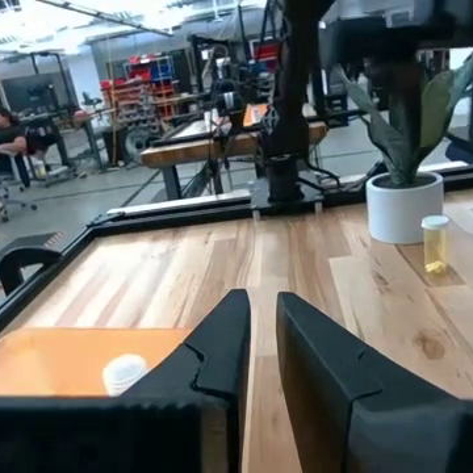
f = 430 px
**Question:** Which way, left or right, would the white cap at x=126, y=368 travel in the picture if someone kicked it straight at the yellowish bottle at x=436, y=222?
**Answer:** right

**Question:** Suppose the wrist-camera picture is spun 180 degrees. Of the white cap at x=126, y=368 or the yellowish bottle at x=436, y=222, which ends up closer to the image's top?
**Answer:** the white cap

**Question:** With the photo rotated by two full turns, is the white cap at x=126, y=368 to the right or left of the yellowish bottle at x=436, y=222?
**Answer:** left

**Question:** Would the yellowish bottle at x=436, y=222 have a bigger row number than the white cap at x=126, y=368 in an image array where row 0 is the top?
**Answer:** no

